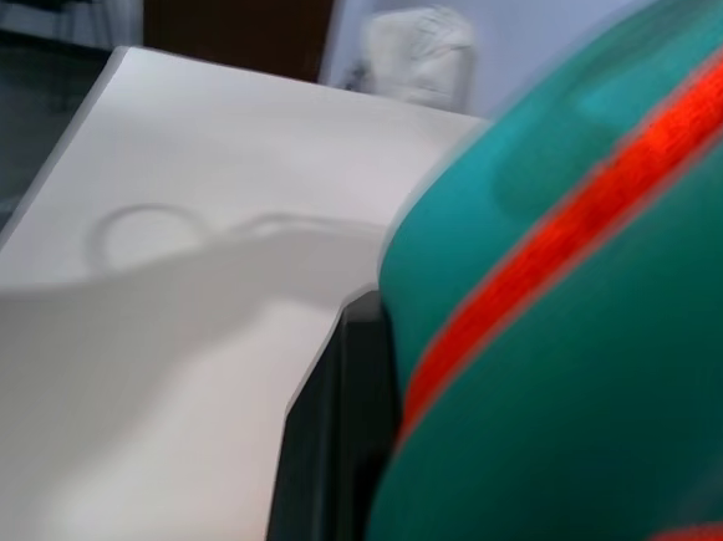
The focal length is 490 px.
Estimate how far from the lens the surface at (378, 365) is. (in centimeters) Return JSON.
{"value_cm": 6.9}
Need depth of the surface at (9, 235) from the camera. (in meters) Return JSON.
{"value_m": 0.302}
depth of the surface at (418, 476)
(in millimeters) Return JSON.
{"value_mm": 58}
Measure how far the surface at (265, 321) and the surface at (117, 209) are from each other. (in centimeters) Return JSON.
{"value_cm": 14.9}
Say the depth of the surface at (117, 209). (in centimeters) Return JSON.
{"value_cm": 35.1}
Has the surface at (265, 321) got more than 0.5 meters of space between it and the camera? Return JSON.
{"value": false}
